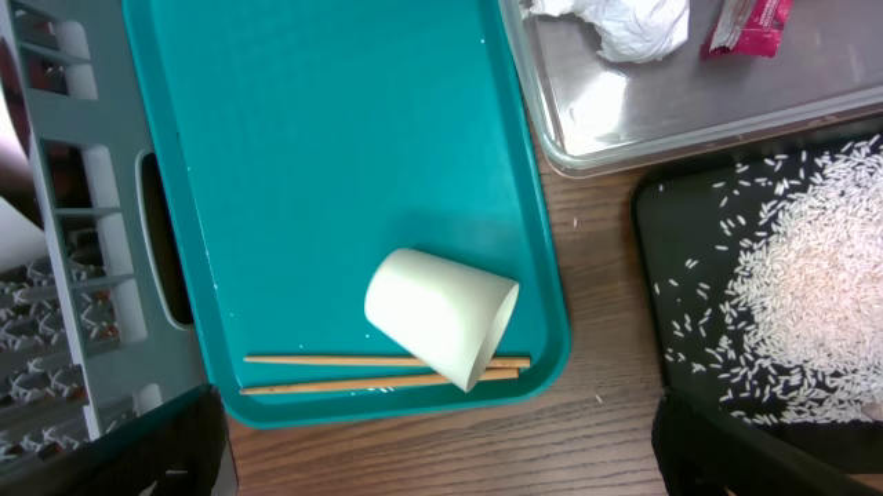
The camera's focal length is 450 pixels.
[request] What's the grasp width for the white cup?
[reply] 64 mm
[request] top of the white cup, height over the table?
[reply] 77 mm
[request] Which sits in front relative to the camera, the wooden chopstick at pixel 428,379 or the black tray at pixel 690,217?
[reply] the black tray
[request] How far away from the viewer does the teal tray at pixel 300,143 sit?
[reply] 357 mm
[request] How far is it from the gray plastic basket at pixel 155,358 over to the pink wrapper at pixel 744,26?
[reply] 451 mm
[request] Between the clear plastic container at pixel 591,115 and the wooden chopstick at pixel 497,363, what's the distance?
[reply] 182 mm
